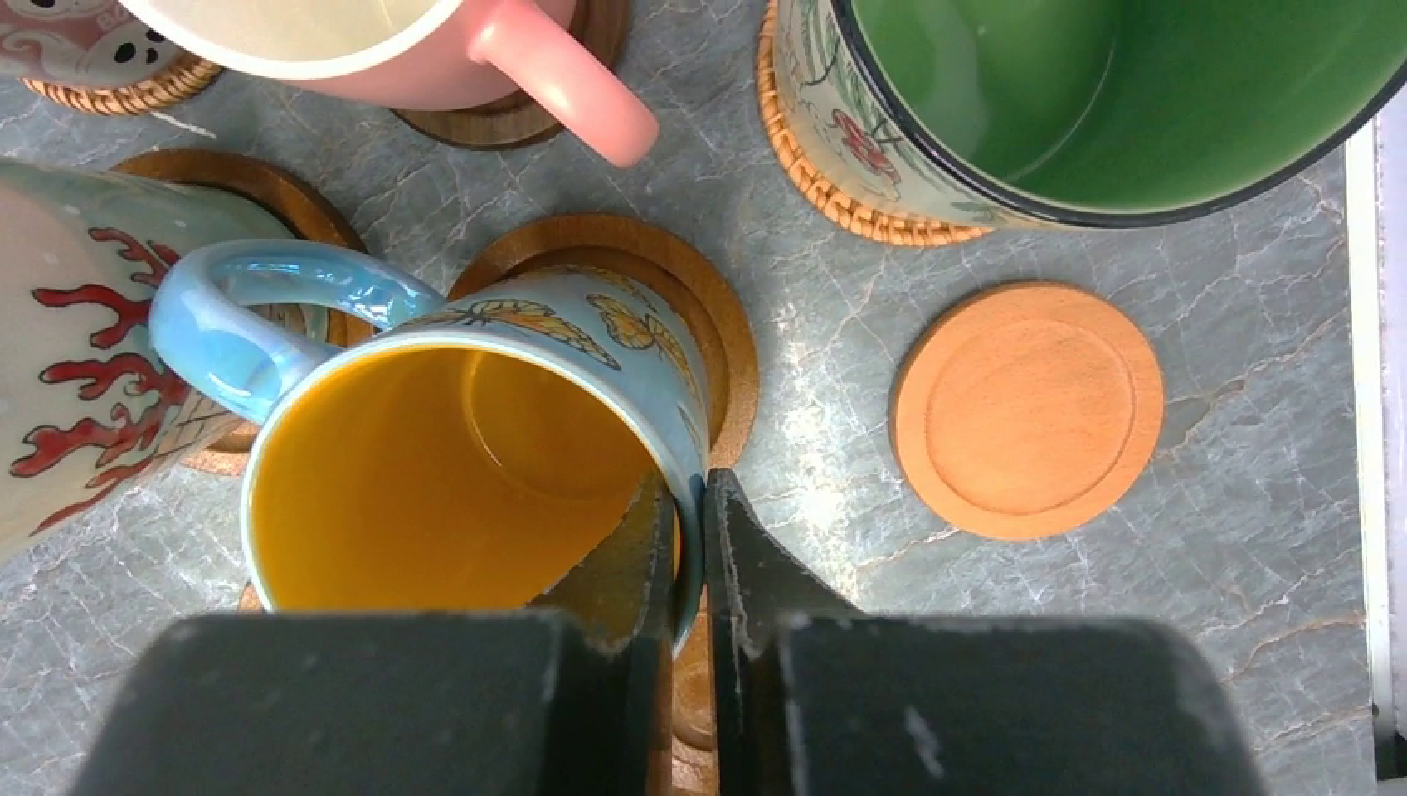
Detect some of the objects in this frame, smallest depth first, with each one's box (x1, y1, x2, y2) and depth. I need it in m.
pink mug: [123, 0, 659, 167]; 0.129 m
white mug: [0, 159, 292, 561]; 0.141 m
green mug: [772, 0, 1407, 227]; 0.207 m
round wooden coaster: [22, 53, 221, 116]; 0.220 m
round wooden coaster: [393, 0, 630, 151]; 0.221 m
round wooden coaster: [450, 214, 760, 466]; 0.226 m
round wooden coaster: [110, 149, 375, 474]; 0.226 m
woven wicker coaster: [757, 0, 991, 247]; 0.226 m
round wooden coaster: [891, 282, 1163, 541]; 0.240 m

